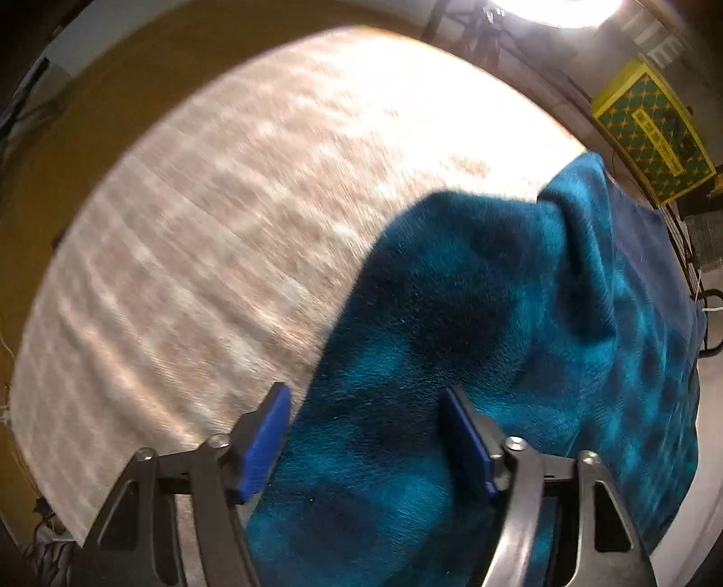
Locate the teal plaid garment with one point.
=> (497, 339)
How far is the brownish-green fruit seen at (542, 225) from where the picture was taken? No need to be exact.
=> The camera can't see the brownish-green fruit from here.
